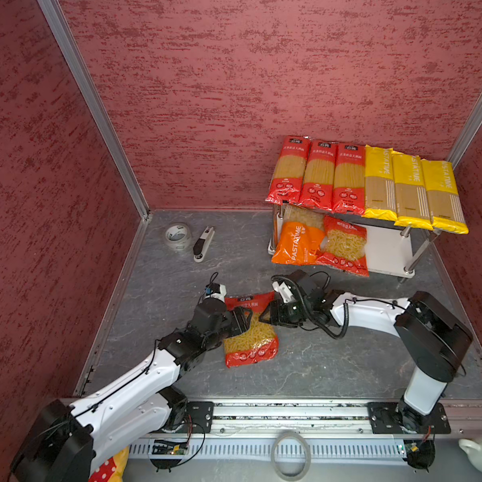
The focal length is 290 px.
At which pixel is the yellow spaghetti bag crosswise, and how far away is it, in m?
(380, 188), 0.780 m
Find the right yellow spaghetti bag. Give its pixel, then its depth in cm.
(445, 207), 73.6 cm
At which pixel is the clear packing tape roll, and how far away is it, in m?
(178, 235), 1.142 m
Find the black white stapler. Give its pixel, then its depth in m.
(201, 245), 1.065 m
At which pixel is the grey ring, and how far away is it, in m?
(301, 436), 0.742 m
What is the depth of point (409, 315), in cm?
49.7
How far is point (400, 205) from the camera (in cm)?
74.3
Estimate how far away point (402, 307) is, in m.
0.523
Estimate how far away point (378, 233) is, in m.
1.079
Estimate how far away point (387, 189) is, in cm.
77.2
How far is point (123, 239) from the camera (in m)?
1.110
